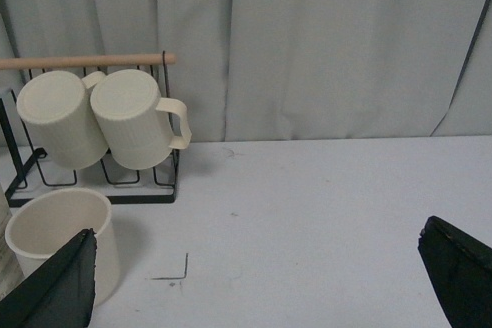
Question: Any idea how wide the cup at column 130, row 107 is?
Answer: 8.8 cm

